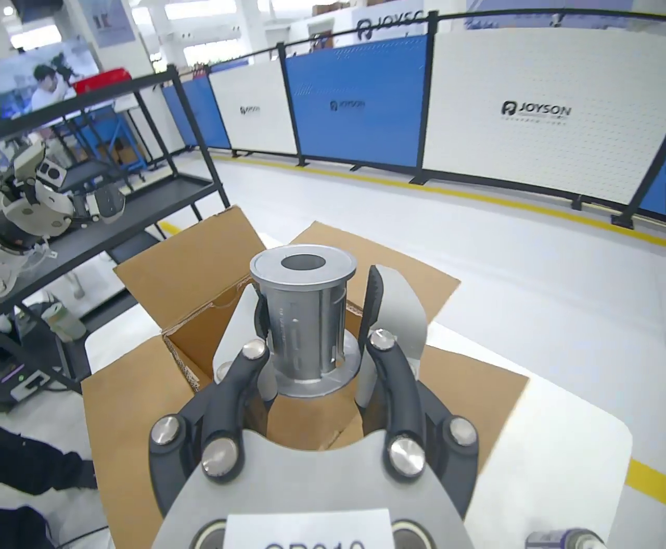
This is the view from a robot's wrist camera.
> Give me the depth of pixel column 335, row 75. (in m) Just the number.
2.147
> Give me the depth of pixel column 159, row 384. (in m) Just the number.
0.313
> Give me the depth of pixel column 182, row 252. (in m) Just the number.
0.404
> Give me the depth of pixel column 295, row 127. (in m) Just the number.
2.747
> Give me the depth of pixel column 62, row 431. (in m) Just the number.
1.022
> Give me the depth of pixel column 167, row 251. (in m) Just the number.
0.394
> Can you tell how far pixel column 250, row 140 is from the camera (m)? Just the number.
3.260
